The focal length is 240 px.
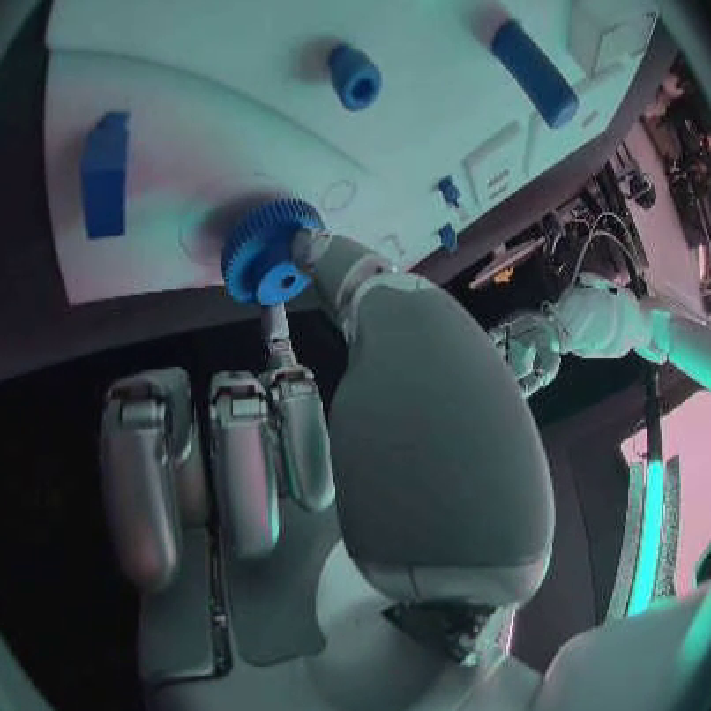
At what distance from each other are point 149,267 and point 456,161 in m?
0.215

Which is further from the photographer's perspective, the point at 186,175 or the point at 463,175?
the point at 463,175

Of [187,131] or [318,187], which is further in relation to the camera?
[318,187]

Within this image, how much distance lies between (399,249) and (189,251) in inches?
8.95

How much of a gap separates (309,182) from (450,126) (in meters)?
0.092

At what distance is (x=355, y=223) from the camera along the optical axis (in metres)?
0.174

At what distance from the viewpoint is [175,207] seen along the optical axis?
0.079 metres

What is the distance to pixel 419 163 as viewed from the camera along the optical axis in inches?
5.45

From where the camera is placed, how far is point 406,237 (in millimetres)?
247

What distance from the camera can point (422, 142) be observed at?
0.119m

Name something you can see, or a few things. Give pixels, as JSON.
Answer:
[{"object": "blue cylinder", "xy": [537, 71]}, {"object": "short blue peg", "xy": [351, 74]}, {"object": "blue block", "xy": [104, 173]}, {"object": "small blue gear", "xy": [274, 254]}]

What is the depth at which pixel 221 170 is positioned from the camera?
0.258 feet

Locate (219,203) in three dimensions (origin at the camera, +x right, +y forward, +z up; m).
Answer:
(-0.065, 0.093, 0.058)

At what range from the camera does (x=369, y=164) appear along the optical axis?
12.1 centimetres

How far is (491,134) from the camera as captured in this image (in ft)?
0.436

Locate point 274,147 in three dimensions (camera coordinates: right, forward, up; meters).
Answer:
(-0.034, 0.084, 0.072)

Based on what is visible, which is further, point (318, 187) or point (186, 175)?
point (318, 187)
